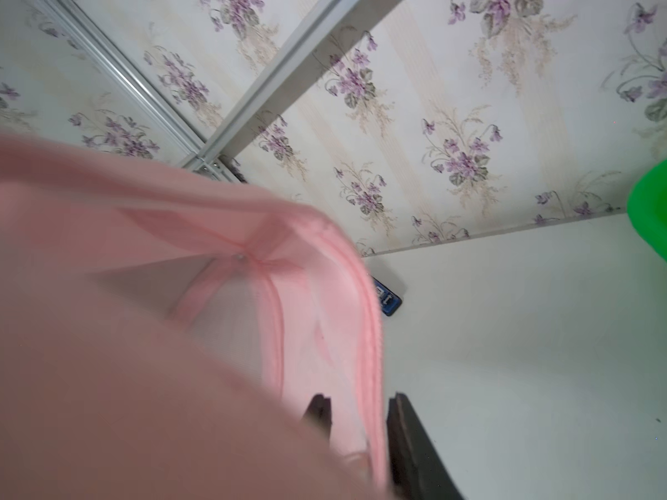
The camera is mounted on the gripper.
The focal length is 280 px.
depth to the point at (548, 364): 28.2 centimetres
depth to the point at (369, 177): 54.4 centimetres
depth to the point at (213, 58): 52.6 centimetres
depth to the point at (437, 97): 38.8 centimetres
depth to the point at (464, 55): 33.9 centimetres
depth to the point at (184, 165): 66.9 centimetres
